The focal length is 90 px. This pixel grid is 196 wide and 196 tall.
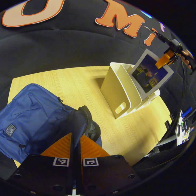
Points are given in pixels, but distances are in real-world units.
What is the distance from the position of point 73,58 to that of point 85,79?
166 mm

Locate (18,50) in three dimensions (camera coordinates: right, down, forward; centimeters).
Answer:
(-35.2, -27.5, 22.7)

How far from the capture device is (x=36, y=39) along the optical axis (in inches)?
9.23

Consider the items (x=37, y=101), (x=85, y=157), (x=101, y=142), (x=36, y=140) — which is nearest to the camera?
(x=85, y=157)

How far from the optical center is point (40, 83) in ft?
1.309

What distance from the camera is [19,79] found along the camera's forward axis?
1.191 ft

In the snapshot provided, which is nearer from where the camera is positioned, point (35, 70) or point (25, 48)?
point (25, 48)

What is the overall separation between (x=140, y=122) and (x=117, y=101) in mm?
227

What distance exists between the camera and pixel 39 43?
265 mm

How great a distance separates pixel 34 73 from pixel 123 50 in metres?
0.649

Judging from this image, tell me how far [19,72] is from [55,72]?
0.237 meters

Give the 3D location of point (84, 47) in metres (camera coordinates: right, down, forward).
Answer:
(-0.051, -0.323, 0.410)

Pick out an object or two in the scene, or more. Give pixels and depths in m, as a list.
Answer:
- wooden table (73,81): 0.478 m
- bookshelf (119,92): 0.368 m
- blue schoolbag (29,119): 0.195 m

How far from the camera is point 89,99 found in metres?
0.437

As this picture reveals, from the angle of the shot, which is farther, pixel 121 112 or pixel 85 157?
pixel 121 112

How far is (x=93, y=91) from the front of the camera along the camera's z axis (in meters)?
0.484

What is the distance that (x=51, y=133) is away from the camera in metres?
0.211

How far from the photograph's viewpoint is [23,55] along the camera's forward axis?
0.877 feet
